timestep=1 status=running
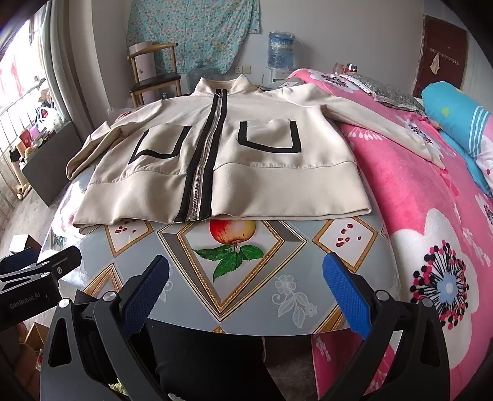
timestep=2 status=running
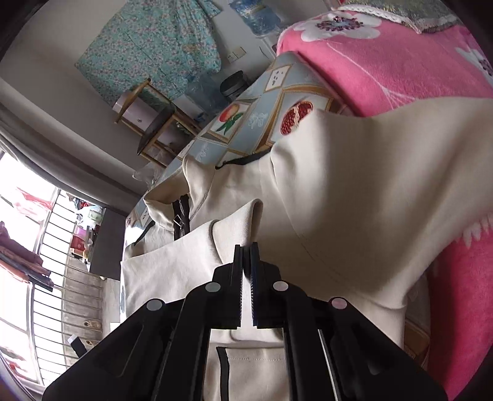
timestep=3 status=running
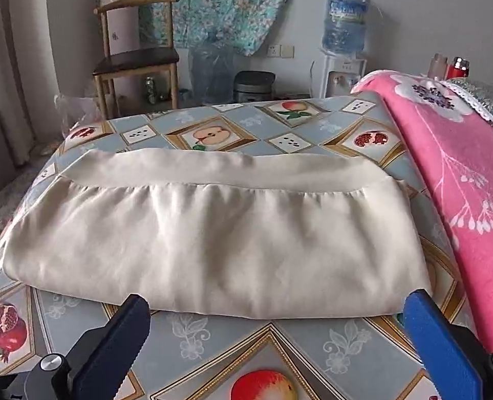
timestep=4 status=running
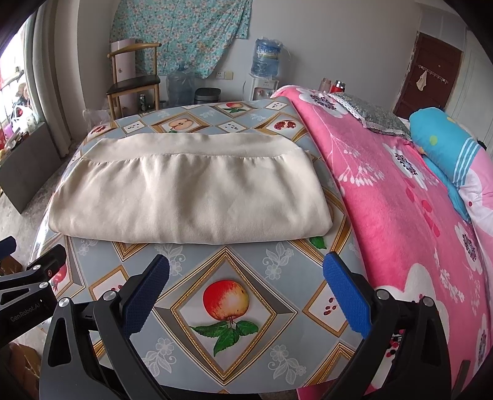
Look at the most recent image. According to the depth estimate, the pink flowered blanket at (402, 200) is 0.3 m from the camera.
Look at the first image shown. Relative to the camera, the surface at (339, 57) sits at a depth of 1.5 m.
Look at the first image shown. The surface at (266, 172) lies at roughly 0.3 m from the camera.
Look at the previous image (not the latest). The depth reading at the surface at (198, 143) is 0.6 m.
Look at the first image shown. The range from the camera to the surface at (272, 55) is 1.4 m.
